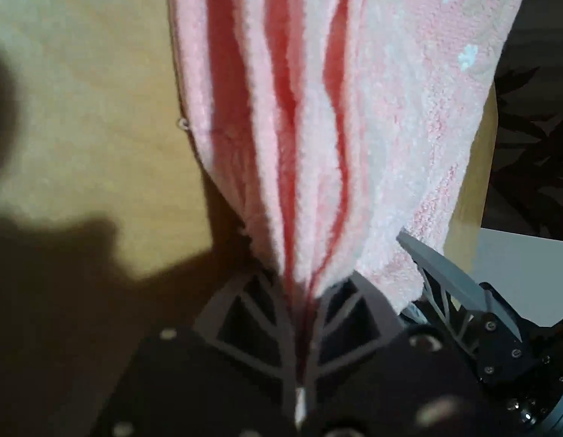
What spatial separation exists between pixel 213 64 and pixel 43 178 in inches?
1.74

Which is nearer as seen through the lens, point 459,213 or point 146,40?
point 146,40

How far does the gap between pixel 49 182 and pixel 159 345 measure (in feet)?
0.128

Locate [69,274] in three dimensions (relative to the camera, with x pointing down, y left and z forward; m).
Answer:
(0.012, 0.042, 0.074)

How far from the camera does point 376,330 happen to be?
85 mm

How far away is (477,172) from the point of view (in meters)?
0.452

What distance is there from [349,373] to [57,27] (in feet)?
0.284

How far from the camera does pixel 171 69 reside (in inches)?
3.18

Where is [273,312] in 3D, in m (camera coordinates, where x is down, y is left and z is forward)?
(0.023, 0.002, 0.093)

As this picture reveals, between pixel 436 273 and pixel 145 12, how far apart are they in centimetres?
16.0

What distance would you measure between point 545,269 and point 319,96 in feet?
2.572

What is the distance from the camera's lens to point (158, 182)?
0.279ft

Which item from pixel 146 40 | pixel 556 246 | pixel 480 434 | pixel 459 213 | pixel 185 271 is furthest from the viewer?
pixel 556 246

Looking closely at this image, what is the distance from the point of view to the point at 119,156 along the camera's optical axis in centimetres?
7.6

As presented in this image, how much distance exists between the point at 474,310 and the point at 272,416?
0.142 metres

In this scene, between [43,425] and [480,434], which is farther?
[43,425]

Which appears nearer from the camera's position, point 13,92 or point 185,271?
point 13,92

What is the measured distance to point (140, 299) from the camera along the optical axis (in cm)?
8.9

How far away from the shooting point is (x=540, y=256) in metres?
0.682

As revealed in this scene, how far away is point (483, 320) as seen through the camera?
0.551 ft

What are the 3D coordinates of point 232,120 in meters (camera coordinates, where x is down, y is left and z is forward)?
(-0.024, 0.013, 0.091)

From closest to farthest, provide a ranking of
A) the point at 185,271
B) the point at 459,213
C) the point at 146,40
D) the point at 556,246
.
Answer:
the point at 146,40 → the point at 185,271 → the point at 459,213 → the point at 556,246

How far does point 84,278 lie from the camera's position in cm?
7.6
